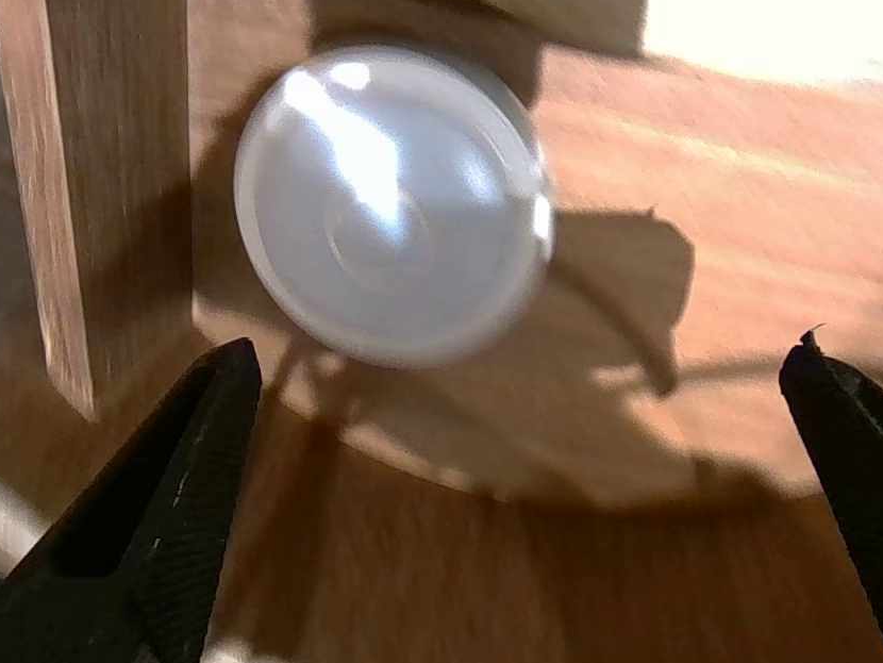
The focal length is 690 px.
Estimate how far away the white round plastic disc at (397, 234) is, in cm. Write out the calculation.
Real span ≈ 9.4 cm
Opposite edges: (365, 46), (421, 366)
Span in pixels = sqrt((421 - 365)^2 + (366 - 46)^2) = 325 px
Distance = focal length * real span / span in pixels = 690 * 9.4 / 325 = 20.0 cm
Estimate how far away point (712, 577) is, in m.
0.241
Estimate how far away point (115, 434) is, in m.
0.207
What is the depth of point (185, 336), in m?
0.249
